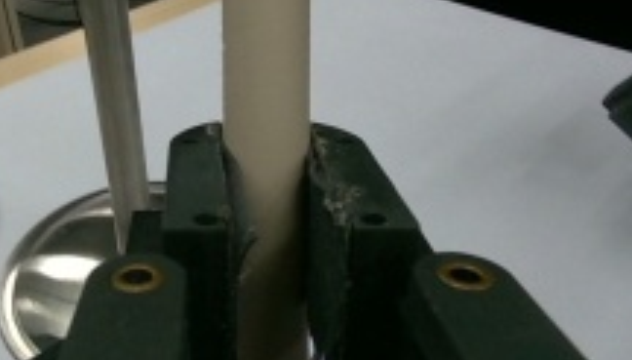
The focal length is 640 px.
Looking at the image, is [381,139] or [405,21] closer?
[381,139]

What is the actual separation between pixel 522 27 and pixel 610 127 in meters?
0.155

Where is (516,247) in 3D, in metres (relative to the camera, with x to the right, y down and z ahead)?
(0.106, 0.035, 0.368)

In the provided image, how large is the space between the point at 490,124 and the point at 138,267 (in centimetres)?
41.8

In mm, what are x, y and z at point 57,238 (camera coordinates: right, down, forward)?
(-143, 33, 336)

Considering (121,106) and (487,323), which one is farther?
(121,106)

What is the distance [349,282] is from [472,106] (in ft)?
1.370

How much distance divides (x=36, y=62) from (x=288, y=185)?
19.90 inches

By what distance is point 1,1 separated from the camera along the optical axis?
5.275 ft

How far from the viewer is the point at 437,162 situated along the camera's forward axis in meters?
0.423

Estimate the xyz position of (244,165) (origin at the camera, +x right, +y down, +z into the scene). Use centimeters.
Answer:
(-1.1, -0.2, 9.5)

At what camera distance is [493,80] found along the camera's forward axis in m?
0.511

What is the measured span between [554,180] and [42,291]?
0.307 metres

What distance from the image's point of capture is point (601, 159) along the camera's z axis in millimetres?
439

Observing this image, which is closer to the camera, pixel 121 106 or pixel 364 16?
pixel 121 106

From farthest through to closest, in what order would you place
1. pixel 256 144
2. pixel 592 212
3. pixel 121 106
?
pixel 592 212, pixel 121 106, pixel 256 144

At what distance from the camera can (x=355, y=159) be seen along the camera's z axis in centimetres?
9.7

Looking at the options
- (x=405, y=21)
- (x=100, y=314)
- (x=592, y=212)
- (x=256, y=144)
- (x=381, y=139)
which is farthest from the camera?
(x=405, y=21)

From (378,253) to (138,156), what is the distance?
0.661ft

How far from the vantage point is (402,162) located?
1.381ft

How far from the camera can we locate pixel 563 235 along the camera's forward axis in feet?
1.241

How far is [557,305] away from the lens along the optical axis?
0.337 m

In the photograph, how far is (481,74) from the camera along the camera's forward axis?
51.8cm
